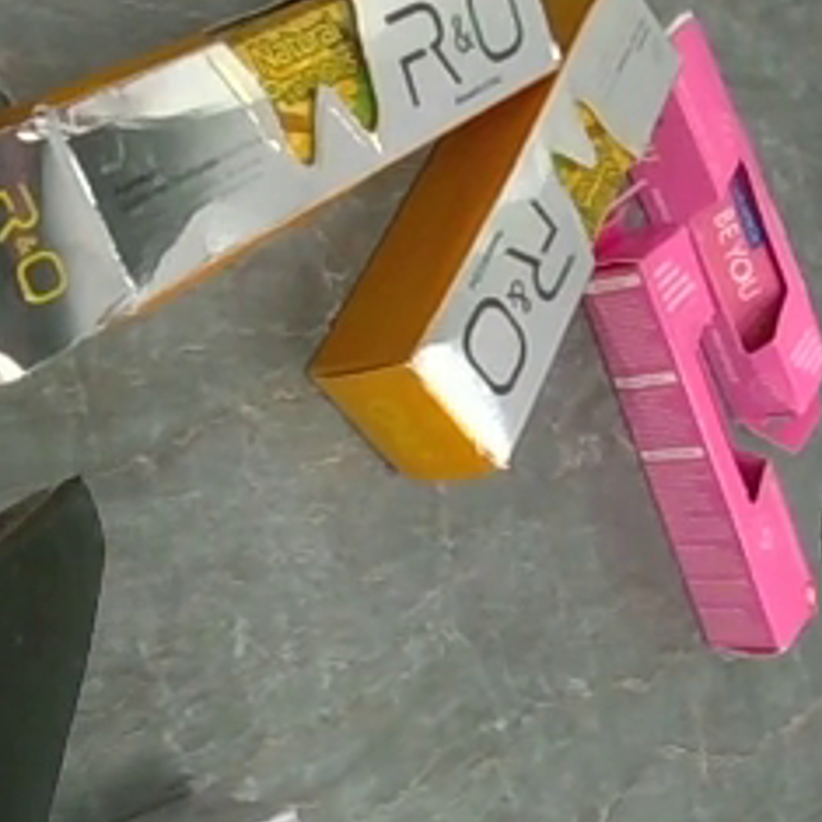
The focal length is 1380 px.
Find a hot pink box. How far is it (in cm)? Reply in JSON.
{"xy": [652, 306], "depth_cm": 47.5}
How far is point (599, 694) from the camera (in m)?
0.473
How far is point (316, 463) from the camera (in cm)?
38.6
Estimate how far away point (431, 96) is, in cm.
38.2
